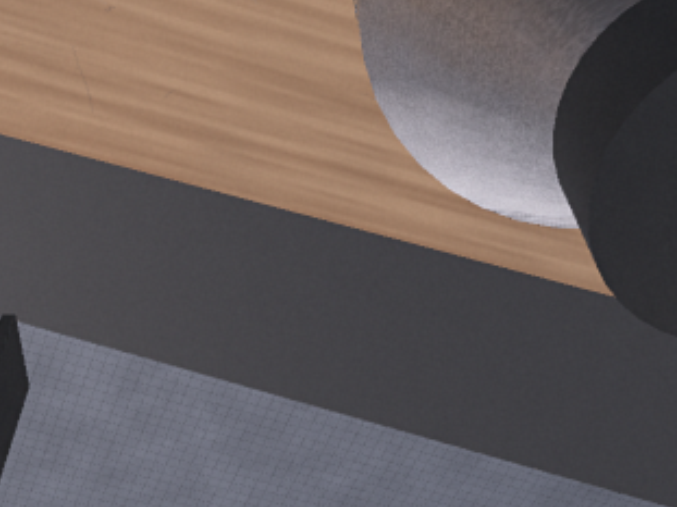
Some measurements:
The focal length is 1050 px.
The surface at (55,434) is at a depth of 137.6 centimeters.
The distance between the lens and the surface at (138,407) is 135.7 centimeters.
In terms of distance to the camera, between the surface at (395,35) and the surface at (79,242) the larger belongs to the surface at (79,242).
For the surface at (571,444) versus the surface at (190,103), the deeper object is the surface at (571,444).
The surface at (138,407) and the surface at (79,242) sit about 113.8 centimeters from each other.
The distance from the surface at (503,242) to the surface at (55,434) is 121.4 centimeters.
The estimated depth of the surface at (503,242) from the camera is 25.9 centimeters.
